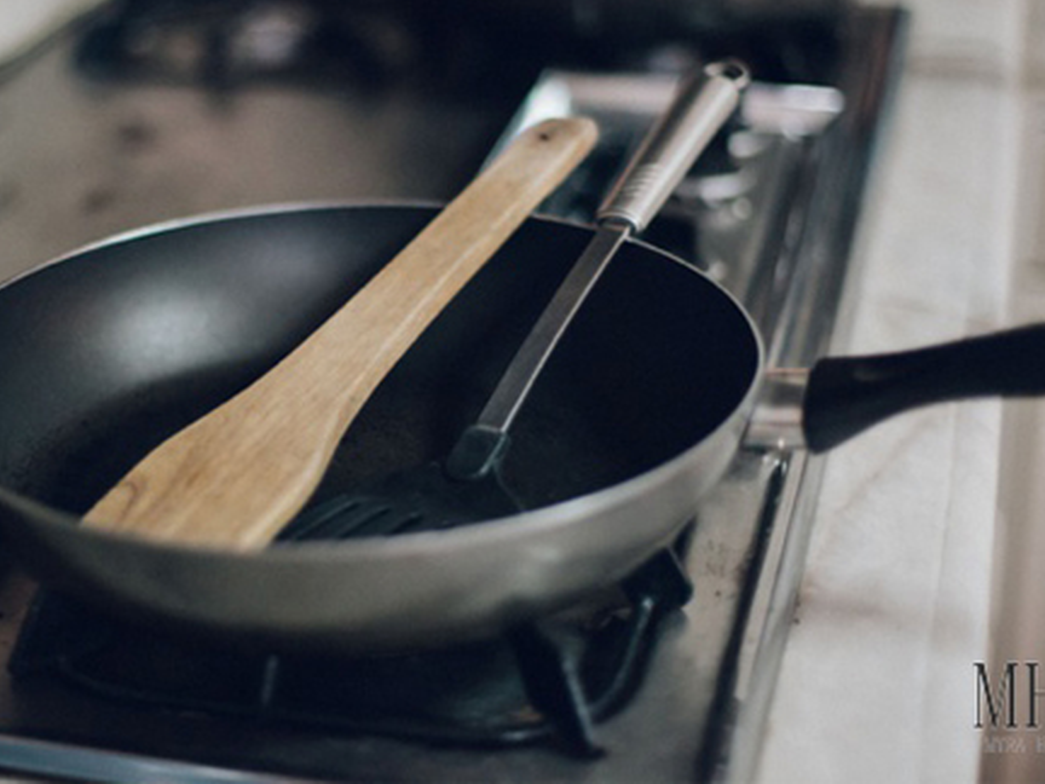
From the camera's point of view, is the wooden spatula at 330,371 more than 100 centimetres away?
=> no
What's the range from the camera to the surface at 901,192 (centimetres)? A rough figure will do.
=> around 113 centimetres
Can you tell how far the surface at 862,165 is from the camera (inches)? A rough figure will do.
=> around 44 inches
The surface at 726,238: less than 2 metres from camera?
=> yes
